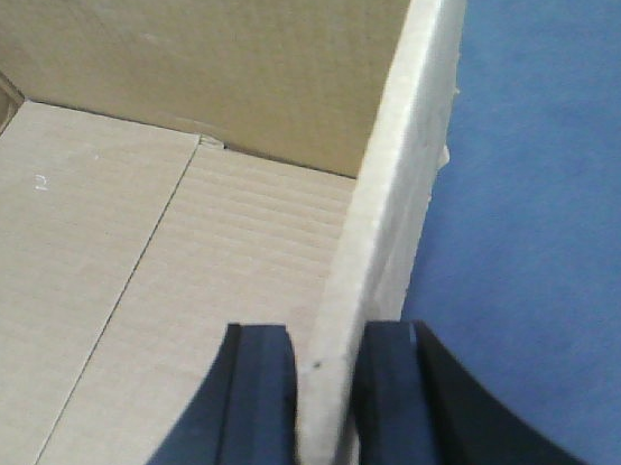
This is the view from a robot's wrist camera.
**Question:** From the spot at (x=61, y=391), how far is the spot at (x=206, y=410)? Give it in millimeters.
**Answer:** About 249 mm

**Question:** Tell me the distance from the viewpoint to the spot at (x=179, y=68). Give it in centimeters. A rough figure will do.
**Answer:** About 29 cm

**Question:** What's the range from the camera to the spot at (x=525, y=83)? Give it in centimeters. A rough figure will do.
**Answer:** About 55 cm

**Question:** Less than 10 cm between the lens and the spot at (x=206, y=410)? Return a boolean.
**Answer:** True

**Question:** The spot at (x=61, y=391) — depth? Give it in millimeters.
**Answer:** About 297 mm

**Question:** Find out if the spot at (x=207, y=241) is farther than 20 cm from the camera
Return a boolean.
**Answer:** True

